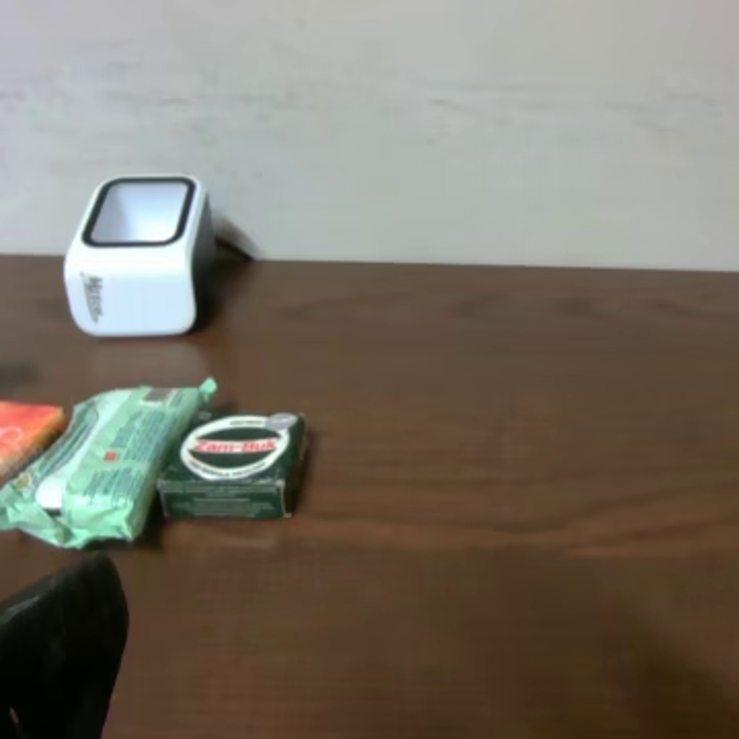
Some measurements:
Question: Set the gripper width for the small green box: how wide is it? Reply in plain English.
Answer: The small green box is roughly 64 millimetres across.

